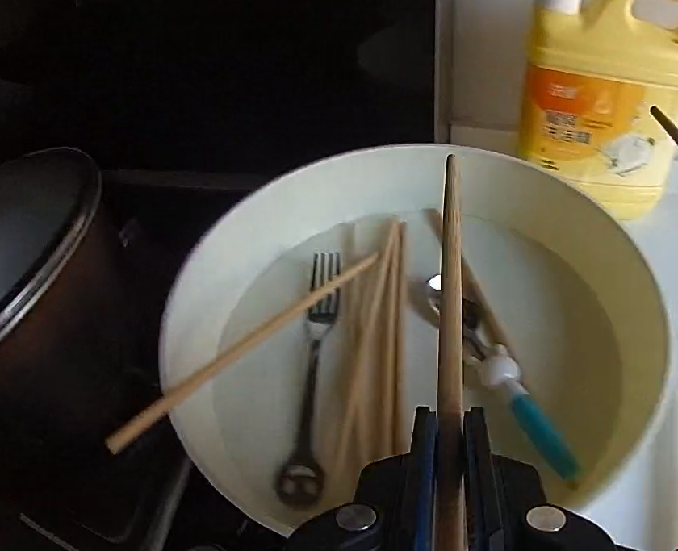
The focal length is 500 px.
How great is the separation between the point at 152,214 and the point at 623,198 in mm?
452

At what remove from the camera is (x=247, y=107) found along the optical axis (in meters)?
0.431

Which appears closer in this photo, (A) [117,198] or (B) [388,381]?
(B) [388,381]

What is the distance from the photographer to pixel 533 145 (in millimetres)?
360

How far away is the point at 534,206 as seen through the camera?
33.7 centimetres

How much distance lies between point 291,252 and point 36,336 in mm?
210

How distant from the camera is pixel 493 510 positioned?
76 mm

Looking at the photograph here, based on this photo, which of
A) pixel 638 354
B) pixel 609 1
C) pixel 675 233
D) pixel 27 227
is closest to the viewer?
pixel 27 227

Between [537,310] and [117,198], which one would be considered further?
[117,198]

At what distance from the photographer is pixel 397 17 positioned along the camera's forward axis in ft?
1.086

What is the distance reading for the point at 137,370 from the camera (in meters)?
0.276

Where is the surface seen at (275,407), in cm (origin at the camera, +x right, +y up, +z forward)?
(-3.9, -7.7, 28.6)

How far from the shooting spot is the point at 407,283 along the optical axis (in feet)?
1.109

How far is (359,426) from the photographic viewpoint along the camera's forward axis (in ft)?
0.878

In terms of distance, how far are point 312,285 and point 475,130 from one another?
0.232m

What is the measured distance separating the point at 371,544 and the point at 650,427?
0.174 metres

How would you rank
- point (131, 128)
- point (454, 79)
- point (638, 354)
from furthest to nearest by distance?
point (131, 128) → point (454, 79) → point (638, 354)

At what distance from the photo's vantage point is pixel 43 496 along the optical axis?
0.282 m

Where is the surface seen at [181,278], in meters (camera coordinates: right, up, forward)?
(-0.097, -0.001, 0.291)

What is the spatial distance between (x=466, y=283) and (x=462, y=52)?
0.746 ft

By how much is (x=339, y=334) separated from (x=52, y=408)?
18.2 centimetres

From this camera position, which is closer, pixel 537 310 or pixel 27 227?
pixel 27 227

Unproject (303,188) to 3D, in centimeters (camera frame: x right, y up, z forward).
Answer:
(-2.7, 6.4, 36.1)
